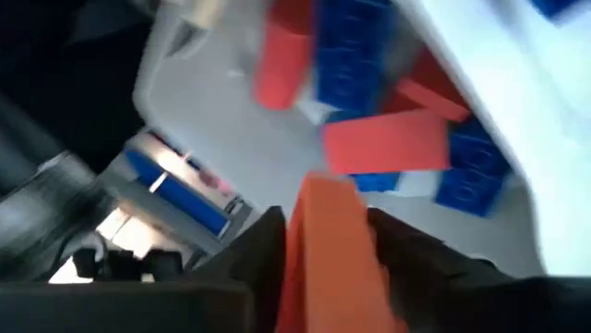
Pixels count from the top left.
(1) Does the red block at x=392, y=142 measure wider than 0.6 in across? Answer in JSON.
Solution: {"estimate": true}
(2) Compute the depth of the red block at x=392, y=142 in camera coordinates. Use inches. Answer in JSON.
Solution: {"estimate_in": 6.4}
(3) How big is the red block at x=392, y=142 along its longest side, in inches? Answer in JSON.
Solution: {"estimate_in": 2.7}
